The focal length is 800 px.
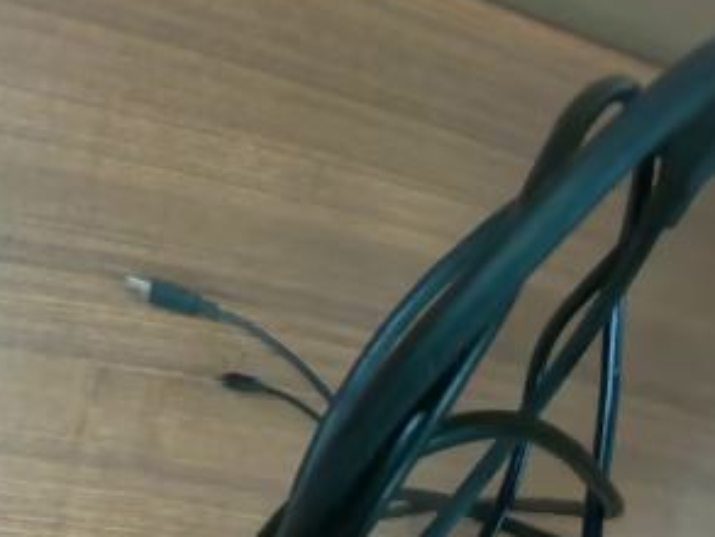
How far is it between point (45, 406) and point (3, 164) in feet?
0.42

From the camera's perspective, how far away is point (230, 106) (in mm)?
455

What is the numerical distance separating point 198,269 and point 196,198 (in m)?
0.04

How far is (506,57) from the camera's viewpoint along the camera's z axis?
1.778ft

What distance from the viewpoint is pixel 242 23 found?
46.9 cm

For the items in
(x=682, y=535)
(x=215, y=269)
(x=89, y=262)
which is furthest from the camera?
(x=682, y=535)

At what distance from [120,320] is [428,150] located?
217mm

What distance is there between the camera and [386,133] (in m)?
0.49

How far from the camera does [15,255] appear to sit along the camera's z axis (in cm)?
39.0

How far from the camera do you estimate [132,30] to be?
44.1 cm

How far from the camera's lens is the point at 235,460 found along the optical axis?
0.42 metres

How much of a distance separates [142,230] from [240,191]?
0.200 feet

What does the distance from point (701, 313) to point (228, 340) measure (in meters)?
0.33

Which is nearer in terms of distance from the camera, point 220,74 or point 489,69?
point 220,74

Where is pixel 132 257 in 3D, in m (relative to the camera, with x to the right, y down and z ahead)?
(-0.121, -0.006, 0.415)

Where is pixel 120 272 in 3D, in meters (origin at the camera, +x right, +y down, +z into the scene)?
(-0.126, 0.002, 0.410)

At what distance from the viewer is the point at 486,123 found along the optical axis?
0.53 metres

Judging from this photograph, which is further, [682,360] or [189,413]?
[682,360]

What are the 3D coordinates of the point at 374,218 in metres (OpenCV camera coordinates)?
(0.008, -0.029, 0.479)

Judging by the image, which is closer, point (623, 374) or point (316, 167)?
point (316, 167)

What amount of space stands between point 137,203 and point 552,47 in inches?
11.94

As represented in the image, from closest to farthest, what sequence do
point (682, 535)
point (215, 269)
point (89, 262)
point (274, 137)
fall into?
point (89, 262) → point (215, 269) → point (274, 137) → point (682, 535)

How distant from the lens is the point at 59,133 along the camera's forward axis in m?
0.41
